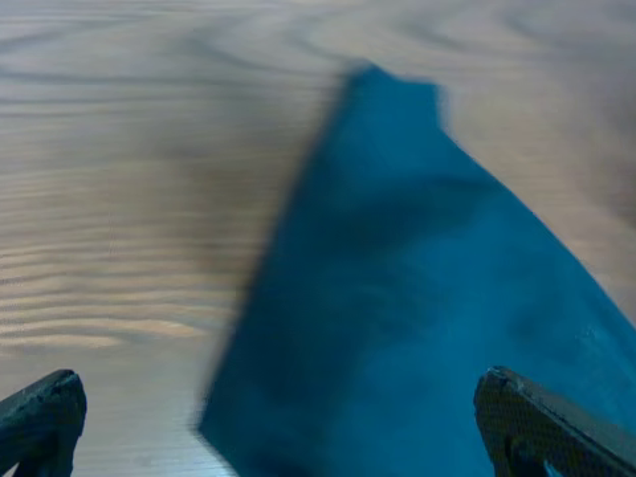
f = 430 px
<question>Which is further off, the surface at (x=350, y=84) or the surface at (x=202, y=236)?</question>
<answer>surface at (x=350, y=84)</answer>
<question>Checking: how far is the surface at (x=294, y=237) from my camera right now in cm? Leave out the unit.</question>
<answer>33.2</answer>
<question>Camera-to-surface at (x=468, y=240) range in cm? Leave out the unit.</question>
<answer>34.4</answer>
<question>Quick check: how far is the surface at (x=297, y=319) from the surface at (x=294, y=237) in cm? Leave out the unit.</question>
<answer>6.3</answer>
